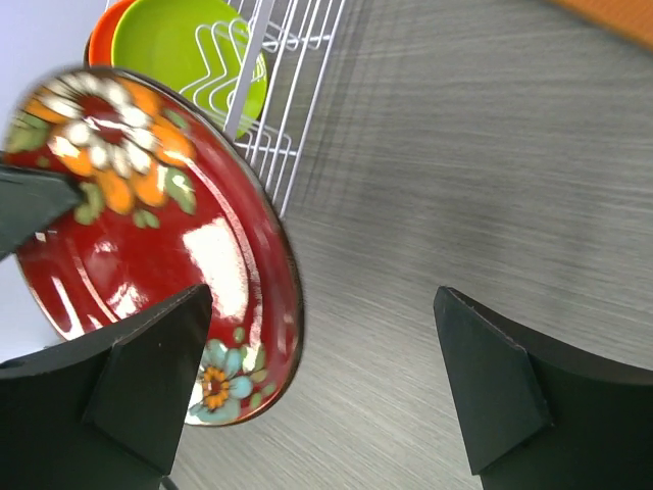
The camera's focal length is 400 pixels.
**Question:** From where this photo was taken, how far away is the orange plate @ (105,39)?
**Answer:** 0.389 metres

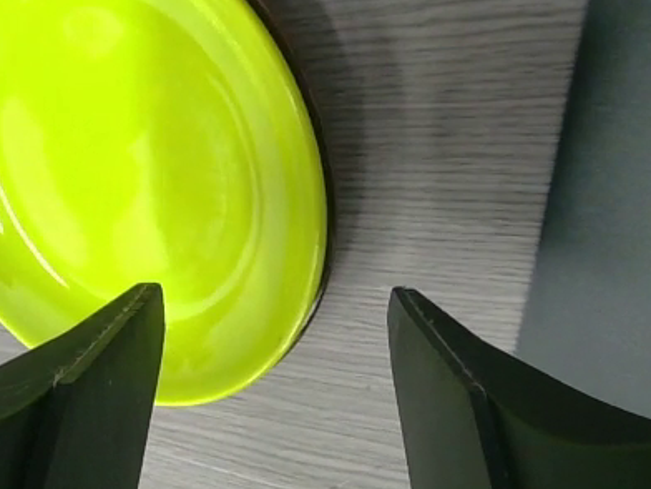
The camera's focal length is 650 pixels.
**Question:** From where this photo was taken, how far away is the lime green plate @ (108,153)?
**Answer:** 0.194 metres

